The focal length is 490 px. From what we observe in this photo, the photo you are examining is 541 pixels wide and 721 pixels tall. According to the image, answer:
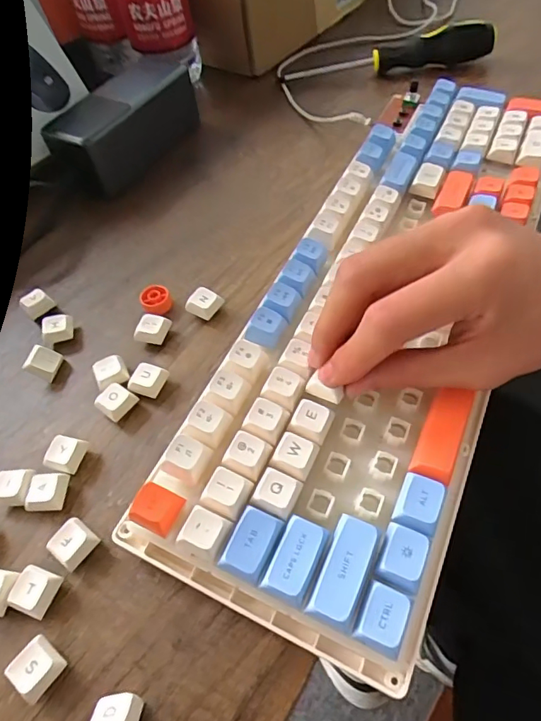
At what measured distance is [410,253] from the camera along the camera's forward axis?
0.638 ft

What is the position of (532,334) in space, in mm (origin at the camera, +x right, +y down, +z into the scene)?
(106, -10, 198)

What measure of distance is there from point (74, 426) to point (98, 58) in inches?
16.86

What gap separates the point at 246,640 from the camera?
20.3 centimetres

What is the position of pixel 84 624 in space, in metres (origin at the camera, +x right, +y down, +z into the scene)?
(-0.081, 0.115, 0.212)

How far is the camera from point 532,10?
53.4 centimetres

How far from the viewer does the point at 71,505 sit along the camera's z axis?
9.59 inches

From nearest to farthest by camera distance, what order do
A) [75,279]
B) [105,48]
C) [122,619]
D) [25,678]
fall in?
[25,678], [122,619], [75,279], [105,48]

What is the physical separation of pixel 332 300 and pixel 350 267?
0.017 meters

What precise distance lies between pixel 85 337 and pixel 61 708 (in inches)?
7.64

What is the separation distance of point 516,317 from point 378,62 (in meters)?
0.372

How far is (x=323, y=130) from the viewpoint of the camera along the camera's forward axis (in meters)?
0.423

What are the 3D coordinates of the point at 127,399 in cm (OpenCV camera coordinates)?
(-7.8, 2.1, 26.5)

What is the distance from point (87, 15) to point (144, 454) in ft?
1.482

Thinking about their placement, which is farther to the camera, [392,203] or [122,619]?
[392,203]

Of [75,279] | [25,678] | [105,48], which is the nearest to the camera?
[25,678]

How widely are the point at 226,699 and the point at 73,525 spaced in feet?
0.325

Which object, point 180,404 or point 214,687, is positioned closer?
point 214,687

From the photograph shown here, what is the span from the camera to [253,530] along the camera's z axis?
197 millimetres

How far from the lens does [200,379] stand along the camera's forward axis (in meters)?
0.281

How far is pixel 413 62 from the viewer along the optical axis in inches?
17.90

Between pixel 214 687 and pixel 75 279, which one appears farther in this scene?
pixel 75 279

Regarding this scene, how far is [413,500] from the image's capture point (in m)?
0.203
